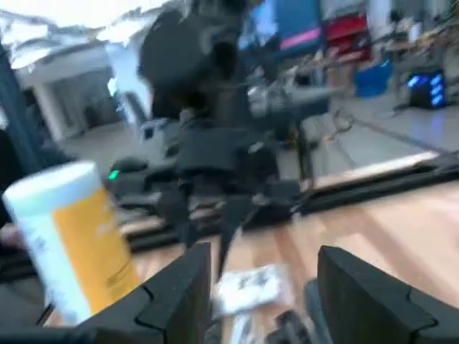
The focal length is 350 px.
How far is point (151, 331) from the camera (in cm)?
5.7
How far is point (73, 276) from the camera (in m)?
0.408
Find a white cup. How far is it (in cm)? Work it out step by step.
Location: (79, 243)
Opposite edges: (32, 259), (115, 221)
Size in pixels = √((115 - 32)² + (259 - 221)²) = 91 px
Real size ≈ 10.3 cm
Distance from the camera = focal length · real size / size in pixels = 350 · 10.3 / 91 = 39.6 cm
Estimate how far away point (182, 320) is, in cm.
7.0
